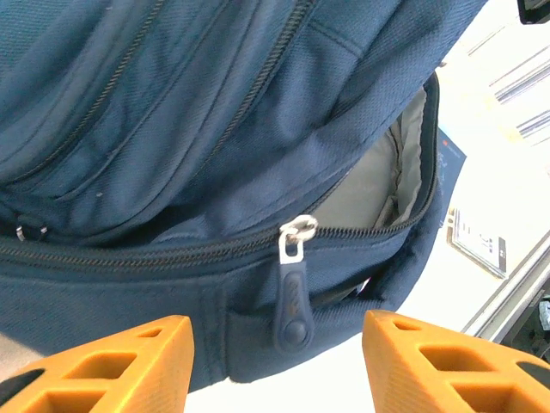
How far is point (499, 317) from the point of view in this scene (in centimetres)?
36.6

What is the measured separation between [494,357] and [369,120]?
3.44 inches

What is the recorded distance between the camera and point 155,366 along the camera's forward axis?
0.218 feet

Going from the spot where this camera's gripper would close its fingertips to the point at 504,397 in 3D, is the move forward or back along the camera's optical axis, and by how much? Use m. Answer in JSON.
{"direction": "back", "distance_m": 0.035}

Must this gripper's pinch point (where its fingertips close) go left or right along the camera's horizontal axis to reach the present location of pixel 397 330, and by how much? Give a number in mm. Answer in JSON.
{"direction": "right", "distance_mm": 28}

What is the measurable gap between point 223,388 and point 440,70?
1.754 ft

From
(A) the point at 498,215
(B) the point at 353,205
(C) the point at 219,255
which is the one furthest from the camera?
(A) the point at 498,215

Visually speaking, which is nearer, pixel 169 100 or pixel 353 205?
pixel 169 100

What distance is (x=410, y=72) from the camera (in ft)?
0.41

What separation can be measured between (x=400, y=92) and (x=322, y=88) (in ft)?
0.10

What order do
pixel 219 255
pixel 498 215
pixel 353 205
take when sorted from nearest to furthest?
pixel 219 255 < pixel 353 205 < pixel 498 215

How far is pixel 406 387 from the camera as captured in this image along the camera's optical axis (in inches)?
2.56

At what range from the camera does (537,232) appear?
47.1cm

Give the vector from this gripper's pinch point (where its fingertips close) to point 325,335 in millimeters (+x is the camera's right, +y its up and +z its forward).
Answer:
(22, -21, 46)

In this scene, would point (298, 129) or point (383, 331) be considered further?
point (298, 129)

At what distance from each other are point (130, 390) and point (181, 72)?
10.9cm

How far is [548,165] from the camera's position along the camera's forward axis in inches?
23.49

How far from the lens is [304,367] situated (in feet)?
0.81

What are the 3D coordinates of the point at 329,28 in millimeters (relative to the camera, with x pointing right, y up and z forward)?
(21, 65, 123)

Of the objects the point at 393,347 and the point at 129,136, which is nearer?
the point at 393,347

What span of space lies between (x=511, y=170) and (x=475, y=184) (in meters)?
0.11

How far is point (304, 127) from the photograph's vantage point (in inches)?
5.35

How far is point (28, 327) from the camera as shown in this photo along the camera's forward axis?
14.2 centimetres

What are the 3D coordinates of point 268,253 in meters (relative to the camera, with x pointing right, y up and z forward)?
(-0.001, -0.019, 0.130)

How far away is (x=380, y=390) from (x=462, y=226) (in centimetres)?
35.6

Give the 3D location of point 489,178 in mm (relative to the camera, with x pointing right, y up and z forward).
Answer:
(306, 36, 465)

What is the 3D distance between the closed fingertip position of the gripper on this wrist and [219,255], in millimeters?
44
